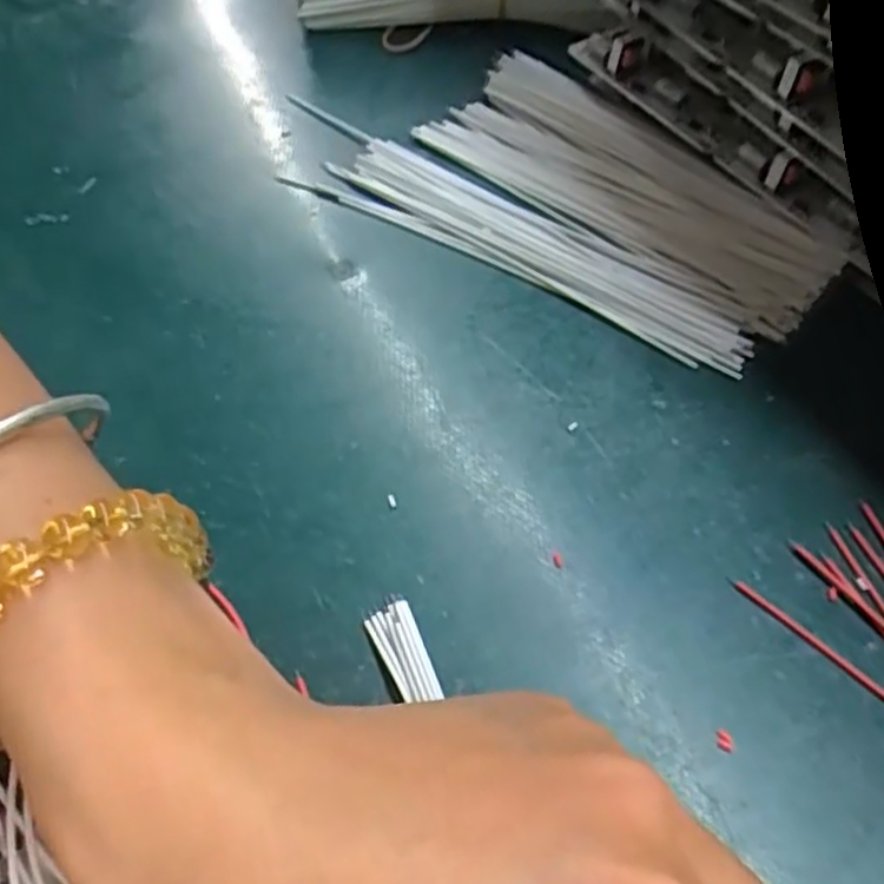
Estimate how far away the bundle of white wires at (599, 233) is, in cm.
26.8
